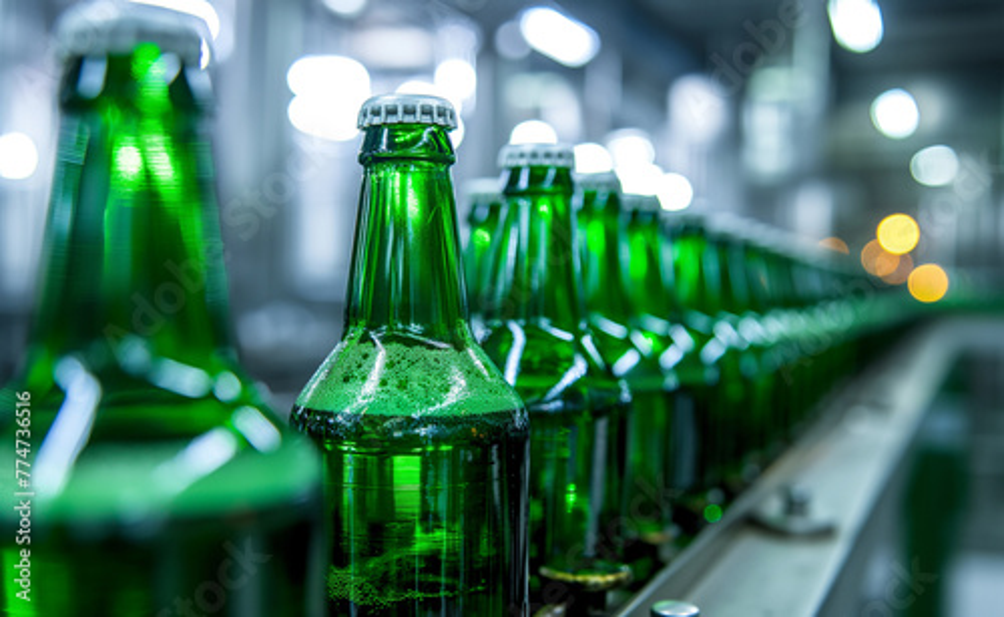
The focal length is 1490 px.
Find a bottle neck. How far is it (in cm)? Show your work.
Location: (133, 218)
Opposite edges: (133, 53), (133, 354)
Size in the image = 354 - 53 = 301 px
True size ≈ 7.2 cm
Depth = focal length × true size / size in the image = 1490 × 7.2 / 301 = 35.6 cm
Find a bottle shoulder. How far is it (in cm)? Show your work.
Location: (408, 378)
Opposite edges: (314, 376), (519, 396)
Size in the image = √((519 - 314)² + (396 - 376)²) = 206 px
True size ≈ 6.0 cm
Depth = focal length × true size / size in the image = 1490 × 6.0 / 206 = 43.4 cm
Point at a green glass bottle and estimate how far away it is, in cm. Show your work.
Location: (555, 378)
Opposite edges: (523, 145), (587, 599)
Size in the image = √((587 - 523)² + (599 - 145)²) = 458 px
True size ≈ 16.4 cm
Depth = focal length × true size / size in the image = 1490 × 16.4 / 458 = 53.4 cm
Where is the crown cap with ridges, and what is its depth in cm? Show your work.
Location: (406, 111)
Opposite edges: (360, 111), (454, 111)
Size in the image = 454 - 360 = 94 px
True size ≈ 2.7 cm
Depth = focal length × true size / size in the image = 1490 × 2.7 / 94 = 42.8 cm
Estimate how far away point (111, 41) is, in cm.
35.1
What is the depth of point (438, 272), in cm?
44.4
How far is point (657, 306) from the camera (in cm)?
72.5
